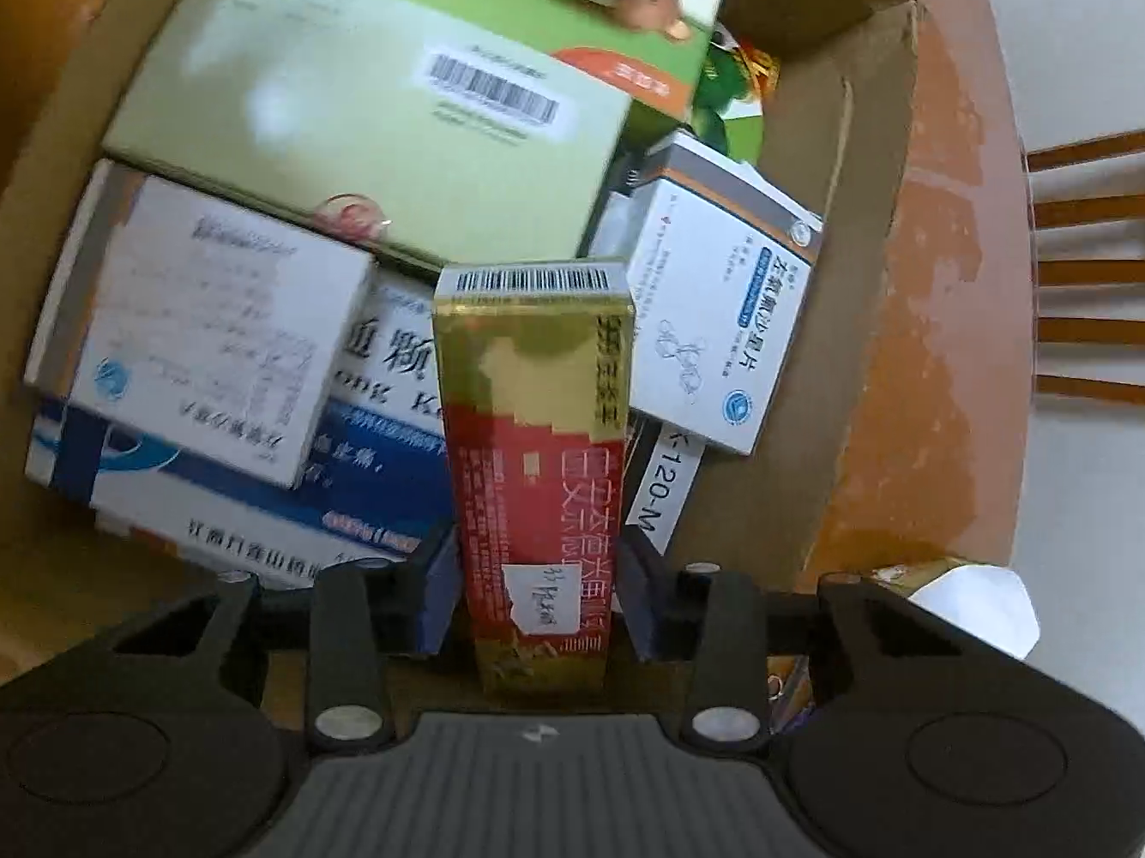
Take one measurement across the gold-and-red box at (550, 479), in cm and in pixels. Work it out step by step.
Physical size ≈ 3.2 cm
Opposite edges: (453, 485), (622, 476)
Size in pixels = √((622 - 453)² + (485 - 476)²) = 169 px
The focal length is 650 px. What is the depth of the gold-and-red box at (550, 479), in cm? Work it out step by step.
Distance from the camera = focal length · physical size / size in pixels = 650 · 3.2 / 169 = 12.3 cm
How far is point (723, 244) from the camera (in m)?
0.176
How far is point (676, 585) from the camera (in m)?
0.104
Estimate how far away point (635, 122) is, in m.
0.176
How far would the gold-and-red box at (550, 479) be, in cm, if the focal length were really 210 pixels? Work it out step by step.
Distance from the camera = focal length · physical size / size in pixels = 210 · 3.2 / 169 = 4.0 cm
